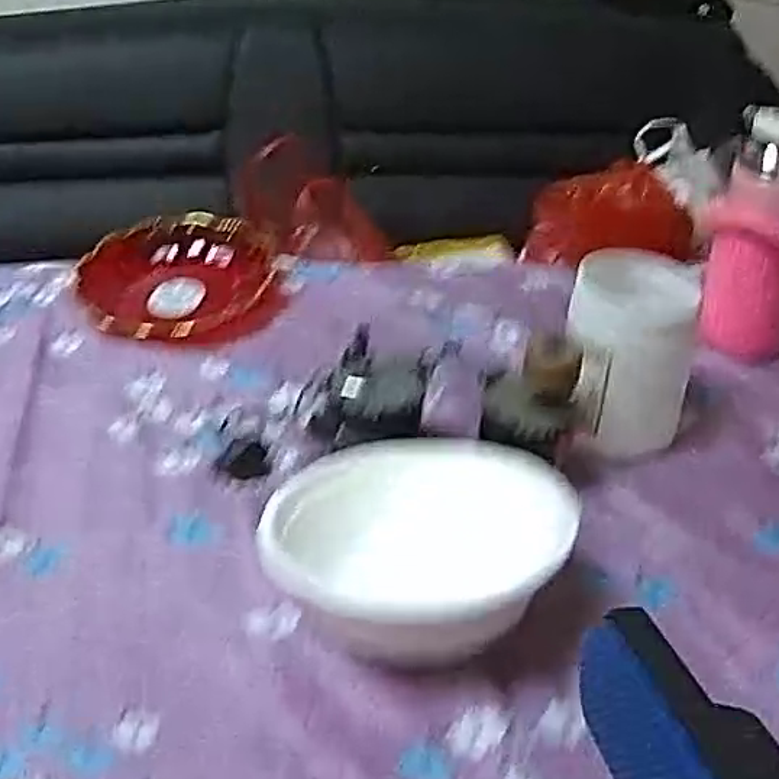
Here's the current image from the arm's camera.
If this photo were printed and then turned round through a half circle, which side would the red plate seen at 193,275 be on, right or left?
=> right
For someone looking through this camera's viewfinder, is the red plate seen at 193,275 on their right or left?
=> left
